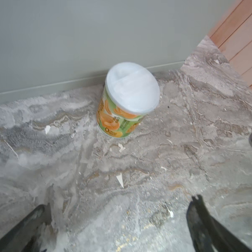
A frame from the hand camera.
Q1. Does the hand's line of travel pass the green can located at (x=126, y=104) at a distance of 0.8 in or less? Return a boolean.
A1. false

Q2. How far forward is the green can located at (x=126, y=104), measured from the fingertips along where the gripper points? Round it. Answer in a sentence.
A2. Moving straight along its axis, the tool tip reaches the level of the green can located at (x=126, y=104) after 10 cm.

